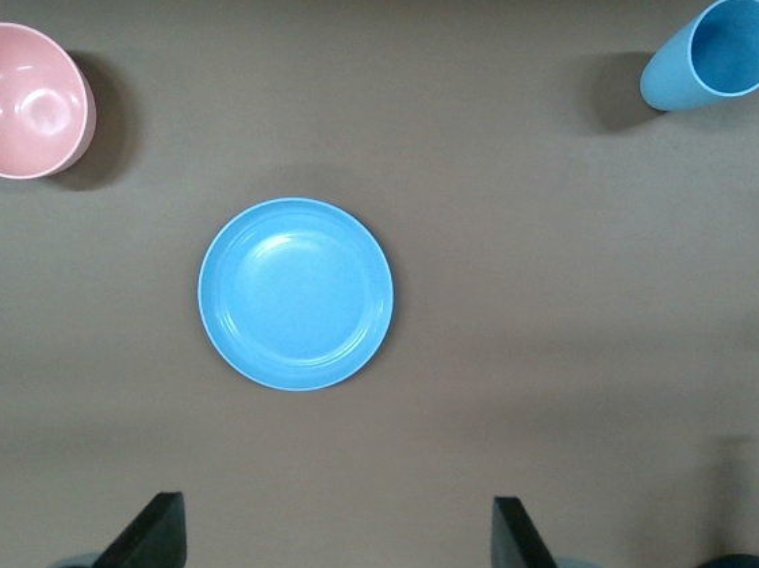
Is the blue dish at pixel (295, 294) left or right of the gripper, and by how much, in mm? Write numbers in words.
Left: seventy-two millimetres
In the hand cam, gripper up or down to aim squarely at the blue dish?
Up
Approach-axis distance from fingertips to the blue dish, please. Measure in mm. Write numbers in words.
Three hundred ninety-five millimetres
